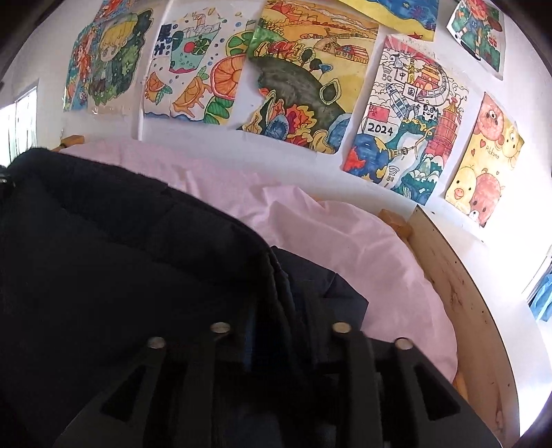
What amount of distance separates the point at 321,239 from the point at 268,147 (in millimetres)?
266

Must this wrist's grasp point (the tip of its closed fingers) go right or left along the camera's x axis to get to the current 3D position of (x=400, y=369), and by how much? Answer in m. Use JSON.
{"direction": "right", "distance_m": 0.040}

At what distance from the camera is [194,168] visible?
397mm

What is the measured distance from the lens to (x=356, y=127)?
40.6 centimetres

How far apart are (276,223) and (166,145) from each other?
1.269 ft

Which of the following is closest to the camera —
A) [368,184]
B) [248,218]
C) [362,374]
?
[362,374]

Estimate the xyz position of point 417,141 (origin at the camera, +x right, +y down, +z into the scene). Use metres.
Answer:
(0.329, -0.215, 0.389)

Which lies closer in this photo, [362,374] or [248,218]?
[362,374]

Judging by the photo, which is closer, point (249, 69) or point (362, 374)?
point (362, 374)

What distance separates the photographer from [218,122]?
43.8cm

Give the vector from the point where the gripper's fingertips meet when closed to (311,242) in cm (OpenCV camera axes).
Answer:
(4.9, -2.2, 19.1)

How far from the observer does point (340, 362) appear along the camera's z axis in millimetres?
62

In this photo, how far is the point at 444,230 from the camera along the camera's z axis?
0.353m

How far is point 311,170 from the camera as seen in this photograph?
1.576 ft

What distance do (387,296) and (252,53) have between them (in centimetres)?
51.4

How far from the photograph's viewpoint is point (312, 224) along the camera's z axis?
13.71 inches

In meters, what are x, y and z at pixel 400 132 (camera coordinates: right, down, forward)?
(0.280, -0.229, 0.388)

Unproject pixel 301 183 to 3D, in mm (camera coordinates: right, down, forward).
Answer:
(56, -120, 502)

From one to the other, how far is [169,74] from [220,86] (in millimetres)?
153

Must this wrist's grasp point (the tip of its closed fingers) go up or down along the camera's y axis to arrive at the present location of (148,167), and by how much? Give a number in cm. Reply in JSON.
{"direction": "up", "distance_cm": 16.5}

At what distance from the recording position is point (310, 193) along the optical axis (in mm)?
515

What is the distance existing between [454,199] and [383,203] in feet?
0.767

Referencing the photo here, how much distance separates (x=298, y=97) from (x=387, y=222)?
0.339 metres

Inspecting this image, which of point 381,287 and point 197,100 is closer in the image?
point 381,287

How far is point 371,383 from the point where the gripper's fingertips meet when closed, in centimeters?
8.6

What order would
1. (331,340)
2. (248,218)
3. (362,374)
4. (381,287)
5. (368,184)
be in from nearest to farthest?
(362,374), (331,340), (381,287), (248,218), (368,184)

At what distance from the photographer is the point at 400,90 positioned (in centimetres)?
33.2
